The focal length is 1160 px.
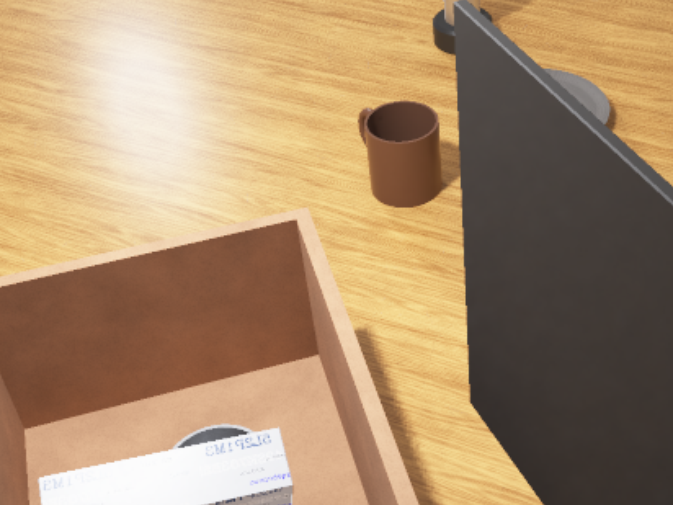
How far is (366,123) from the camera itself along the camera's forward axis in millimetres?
1255

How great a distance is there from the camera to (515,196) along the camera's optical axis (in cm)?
66.5

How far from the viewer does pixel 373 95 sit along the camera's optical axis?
57.16 inches

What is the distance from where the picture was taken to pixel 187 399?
109.0 cm

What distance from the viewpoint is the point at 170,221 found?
51.19 inches

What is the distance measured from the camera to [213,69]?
1.533 m

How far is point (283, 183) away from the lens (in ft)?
4.370

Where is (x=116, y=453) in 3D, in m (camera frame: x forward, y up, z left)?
(1.050, -0.178, 0.194)

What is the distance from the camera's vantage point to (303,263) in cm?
104.1

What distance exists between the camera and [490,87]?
25.48 inches
